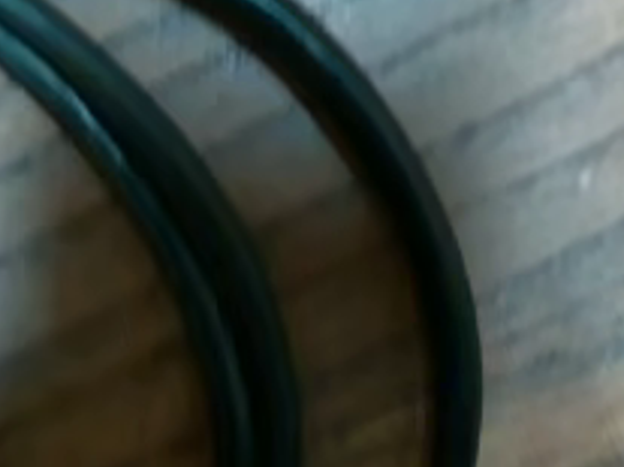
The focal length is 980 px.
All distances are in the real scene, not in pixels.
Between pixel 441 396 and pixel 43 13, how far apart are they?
54 millimetres

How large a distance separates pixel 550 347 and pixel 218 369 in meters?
0.034

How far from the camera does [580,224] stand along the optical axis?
10.0 cm

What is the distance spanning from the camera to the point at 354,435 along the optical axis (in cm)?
10.0

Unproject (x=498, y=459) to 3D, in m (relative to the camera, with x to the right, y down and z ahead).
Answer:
(0.019, 0.023, 0.102)

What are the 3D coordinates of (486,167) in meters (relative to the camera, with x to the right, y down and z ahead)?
(0.018, -0.007, 0.099)

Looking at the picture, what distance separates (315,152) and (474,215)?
0.057 feet

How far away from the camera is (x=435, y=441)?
10.0 centimetres

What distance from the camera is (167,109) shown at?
0.314 ft

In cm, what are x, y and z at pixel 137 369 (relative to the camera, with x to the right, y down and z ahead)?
(-1.7, 1.4, 9.8)

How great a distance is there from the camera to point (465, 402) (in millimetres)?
99

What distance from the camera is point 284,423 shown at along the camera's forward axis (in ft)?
0.318

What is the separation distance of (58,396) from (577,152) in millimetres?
58

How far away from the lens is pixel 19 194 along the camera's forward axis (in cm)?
9.6

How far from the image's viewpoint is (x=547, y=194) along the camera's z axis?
0.100m

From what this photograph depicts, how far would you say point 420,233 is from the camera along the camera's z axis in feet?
0.318
